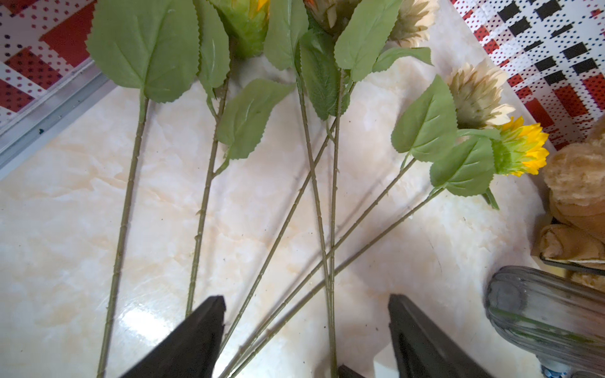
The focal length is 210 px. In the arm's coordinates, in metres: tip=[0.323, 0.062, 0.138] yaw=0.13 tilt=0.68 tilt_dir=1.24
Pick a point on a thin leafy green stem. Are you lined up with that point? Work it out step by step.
Thin leafy green stem: at (351, 259)
Going straight down, the gripper lands at: (262, 256)
Gap right in the image: about 0.102 m
Gap up in the image: about -0.008 m
Image right, in the arm's axes = (cos(yaw), sin(yaw)) = (cos(0.13), sin(0.13)) = (0.992, 0.130)
Image up, in the arm's axes = (-sin(yaw), cos(yaw)) = (-0.130, 0.992)
Move = gap right * image right + gap up * image up = 0.102 * (0.992, 0.130) + (-0.008) * (-0.130, 0.992) = (0.102, 0.005) m
Goal = tip + move = (0.323, 0.062) + (0.102, 0.005) = (0.425, 0.067) m
Distance to move = sqrt(0.102^2 + 0.005^2) = 0.102 m
Lined up (within 0.02 m)? 0.102 >= 0.02, so no
